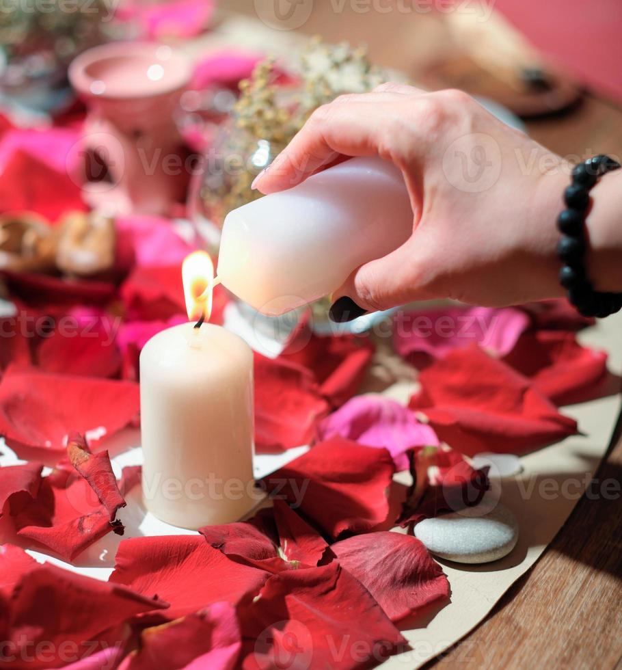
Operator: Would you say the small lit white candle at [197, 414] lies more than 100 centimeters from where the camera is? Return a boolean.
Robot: false
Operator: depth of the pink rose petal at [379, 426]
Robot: About 49.9 centimeters from the camera.
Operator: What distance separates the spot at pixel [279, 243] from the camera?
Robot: 41.8 centimeters, roughly.
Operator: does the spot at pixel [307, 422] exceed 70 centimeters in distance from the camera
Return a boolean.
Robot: false
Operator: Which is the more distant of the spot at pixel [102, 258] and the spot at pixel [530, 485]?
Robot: The more distant is the spot at pixel [102, 258].
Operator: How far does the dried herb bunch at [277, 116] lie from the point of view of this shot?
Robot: Around 53.0 centimeters.
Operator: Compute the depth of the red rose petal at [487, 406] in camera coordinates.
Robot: Approximately 51.3 centimeters.
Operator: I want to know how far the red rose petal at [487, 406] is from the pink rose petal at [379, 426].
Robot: About 4.8 centimeters, straight-line.
